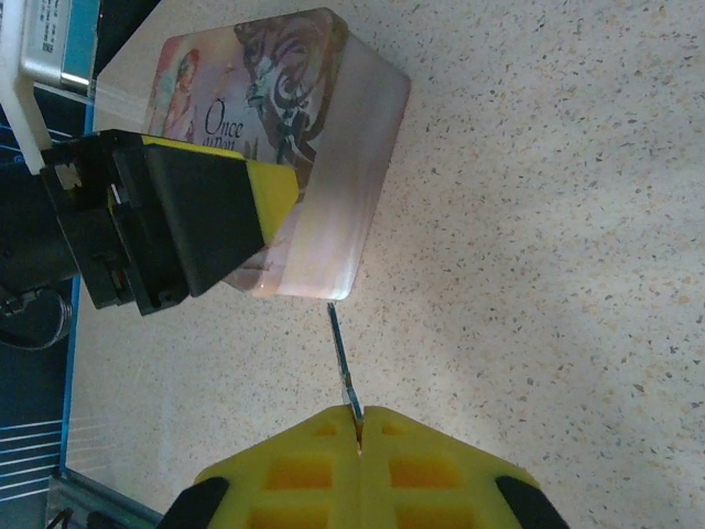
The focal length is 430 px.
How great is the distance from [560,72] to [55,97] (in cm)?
95.2

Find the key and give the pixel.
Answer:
(344,364)

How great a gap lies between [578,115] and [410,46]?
0.140 meters

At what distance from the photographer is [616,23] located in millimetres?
223

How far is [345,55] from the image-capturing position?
250 mm

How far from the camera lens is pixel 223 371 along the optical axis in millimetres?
425

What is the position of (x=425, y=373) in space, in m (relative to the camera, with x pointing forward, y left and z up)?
(0.275, -0.046, -0.066)

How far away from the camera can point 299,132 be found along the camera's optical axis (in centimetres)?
25.0

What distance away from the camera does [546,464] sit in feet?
0.725

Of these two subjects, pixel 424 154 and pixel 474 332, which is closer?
pixel 474 332

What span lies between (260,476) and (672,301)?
0.205 meters

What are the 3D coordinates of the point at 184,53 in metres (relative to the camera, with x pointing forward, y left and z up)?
(0.366, 0.145, 0.184)

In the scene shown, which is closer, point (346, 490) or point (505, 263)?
point (346, 490)

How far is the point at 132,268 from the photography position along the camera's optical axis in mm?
163

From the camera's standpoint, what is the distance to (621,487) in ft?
0.653

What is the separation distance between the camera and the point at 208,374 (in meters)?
0.443

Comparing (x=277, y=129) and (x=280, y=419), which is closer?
(x=277, y=129)

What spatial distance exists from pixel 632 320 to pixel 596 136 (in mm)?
96
